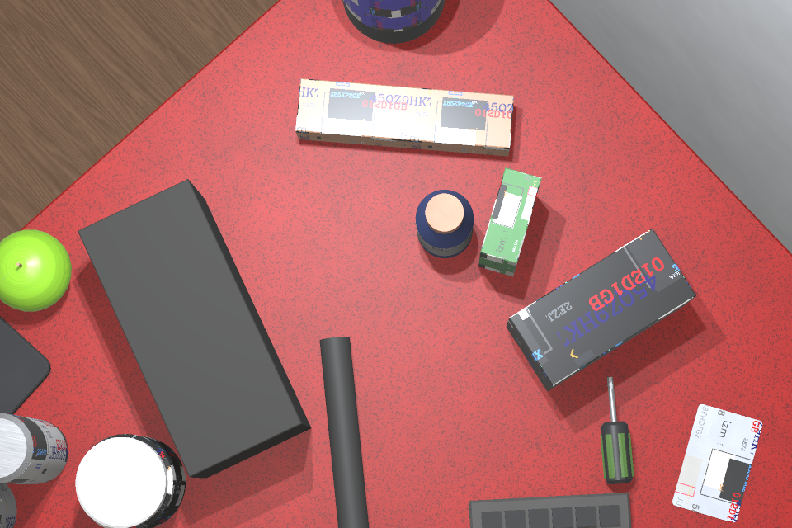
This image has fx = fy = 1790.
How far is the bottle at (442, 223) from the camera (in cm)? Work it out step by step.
True size: about 4.5 cm
Opposite edges: (416, 223), (473, 223)
Size in the image = 473 - 416 = 57 px
Distance = focal length * true size / size in the image = 1790 * 4.5 / 57 = 141.3 cm
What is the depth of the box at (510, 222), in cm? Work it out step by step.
True size: about 2.9 cm
Opposite edges: (491, 216), (527, 227)
Size in the image = sqrt((527 - 491)^2 + (227 - 216)^2) = 38 px
Distance = focal length * true size / size in the image = 1790 * 2.9 / 38 = 136.6 cm
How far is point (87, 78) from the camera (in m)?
2.47
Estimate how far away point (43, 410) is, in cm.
148.5
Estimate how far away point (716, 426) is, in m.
1.47
